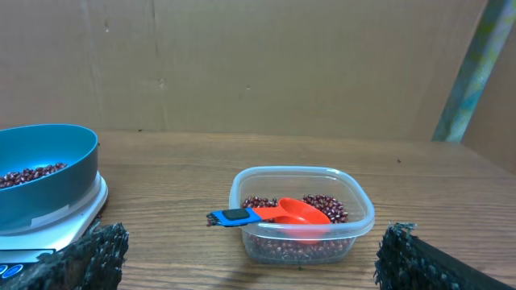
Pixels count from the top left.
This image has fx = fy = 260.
Compute the depth of the scale at (56, 229) in camera coordinates.
Options: 30 cm | 47 cm
30 cm
How much further along its pointing direction must the tool tip go to reach the level of the bowl at (36, 145)?
Options: 38 cm | 55 cm | 26 cm
26 cm
Should the hand be moved left or right to match up with the scale at (56, 229)?
Options: left | right
left
Camera view: the bowl at (36, 145) left or right of the gripper?
Options: left | right
left
